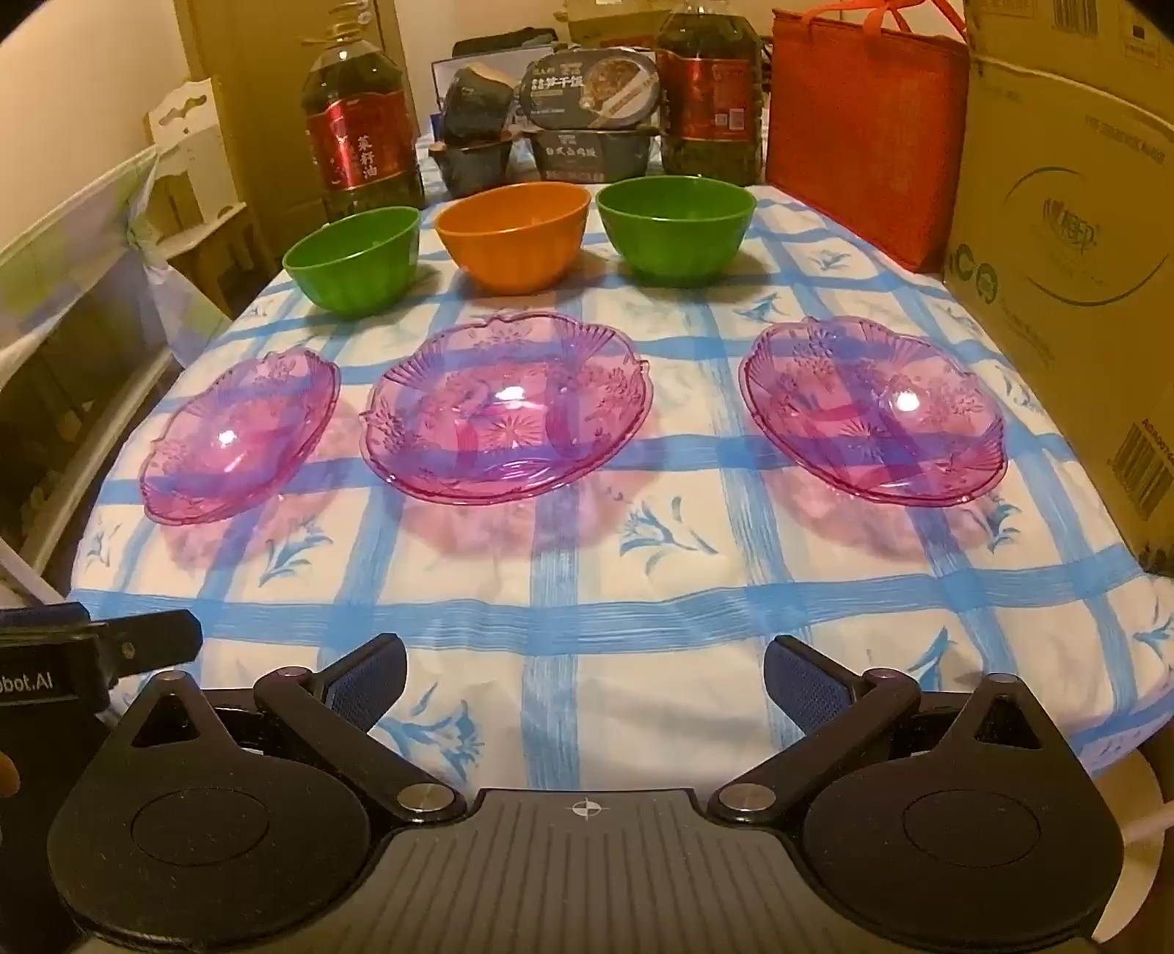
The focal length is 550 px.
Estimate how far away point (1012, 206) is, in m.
0.32
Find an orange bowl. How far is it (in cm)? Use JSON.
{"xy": [515, 236], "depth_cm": 41.6}
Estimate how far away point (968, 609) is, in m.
0.23
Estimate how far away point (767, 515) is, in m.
0.29
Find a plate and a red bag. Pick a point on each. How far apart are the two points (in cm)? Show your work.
Plate: at (503, 409), depth ~ 37.6 cm
Red bag: at (866, 104), depth ~ 43.1 cm
Offset across the image ~ 53.4 cm
Depth offset = 43.1 - 37.6 = 5.5 cm
Distance = sqrt(offset across the image**2 + depth offset**2) = sqrt(53.4**2 + 5.5**2) = 53.7 cm
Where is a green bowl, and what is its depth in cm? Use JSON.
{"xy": [352, 266], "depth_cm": 43.2}
